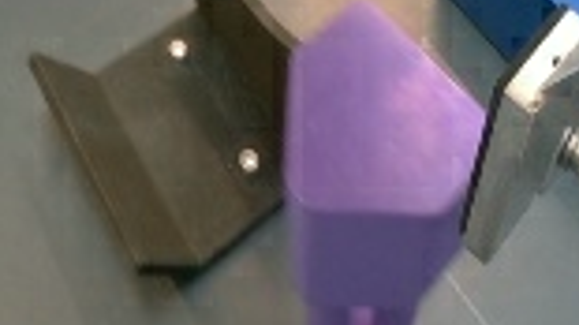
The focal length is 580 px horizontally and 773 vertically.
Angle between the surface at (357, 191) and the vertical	87°
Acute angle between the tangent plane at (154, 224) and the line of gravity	40°
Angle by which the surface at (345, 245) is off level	87°
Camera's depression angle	54°
